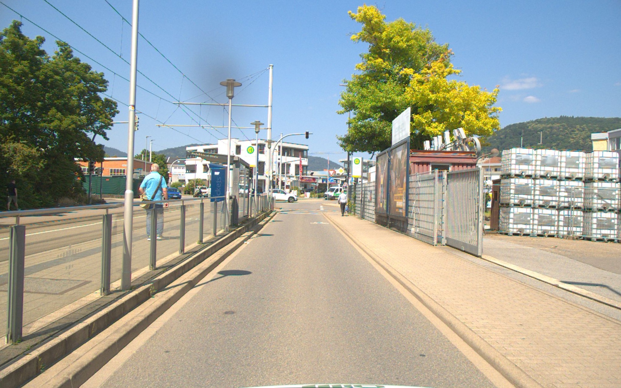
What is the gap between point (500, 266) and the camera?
34.7 ft

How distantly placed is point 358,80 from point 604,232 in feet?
67.3

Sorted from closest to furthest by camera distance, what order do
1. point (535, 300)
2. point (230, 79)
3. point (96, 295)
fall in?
point (96, 295) → point (535, 300) → point (230, 79)

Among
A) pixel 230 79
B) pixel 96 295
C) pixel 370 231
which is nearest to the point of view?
pixel 96 295

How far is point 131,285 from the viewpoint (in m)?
6.67

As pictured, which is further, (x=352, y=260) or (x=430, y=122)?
(x=430, y=122)

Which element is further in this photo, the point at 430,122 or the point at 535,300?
the point at 430,122

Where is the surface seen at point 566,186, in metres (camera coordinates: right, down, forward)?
(10.08, -0.18, 20.95)

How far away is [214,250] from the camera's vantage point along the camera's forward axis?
39.7 ft

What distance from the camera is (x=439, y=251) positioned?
13212 mm

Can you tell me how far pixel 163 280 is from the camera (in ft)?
25.2

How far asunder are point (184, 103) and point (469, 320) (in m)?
34.8

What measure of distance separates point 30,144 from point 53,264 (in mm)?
27117

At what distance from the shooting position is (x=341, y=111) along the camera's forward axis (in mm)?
37522

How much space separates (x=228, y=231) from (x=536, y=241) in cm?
1030

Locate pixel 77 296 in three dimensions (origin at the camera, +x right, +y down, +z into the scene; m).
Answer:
(-2.79, 1.18, 6.11)

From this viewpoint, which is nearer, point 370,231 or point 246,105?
point 370,231

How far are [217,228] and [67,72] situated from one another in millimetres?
30422

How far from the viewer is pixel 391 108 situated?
3381 centimetres

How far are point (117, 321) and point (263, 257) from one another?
275 inches

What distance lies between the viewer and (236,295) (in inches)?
316

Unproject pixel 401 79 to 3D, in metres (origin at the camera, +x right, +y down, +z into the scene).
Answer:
(6.12, -7.55, 37.04)

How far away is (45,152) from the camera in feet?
128
